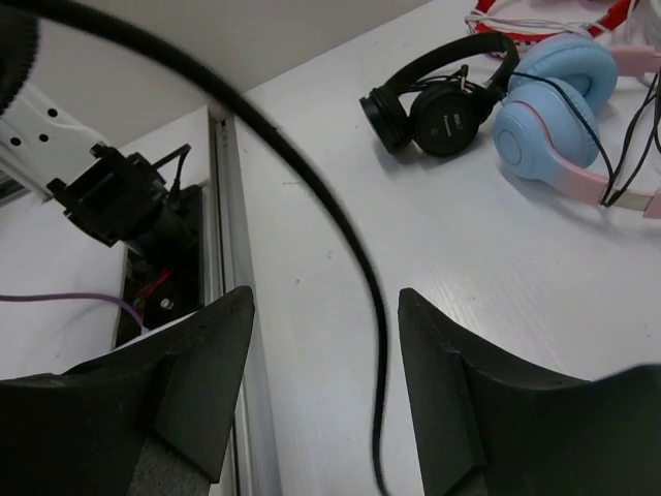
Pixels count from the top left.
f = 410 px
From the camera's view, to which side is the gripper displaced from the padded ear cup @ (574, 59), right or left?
left
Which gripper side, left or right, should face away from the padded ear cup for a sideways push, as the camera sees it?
left
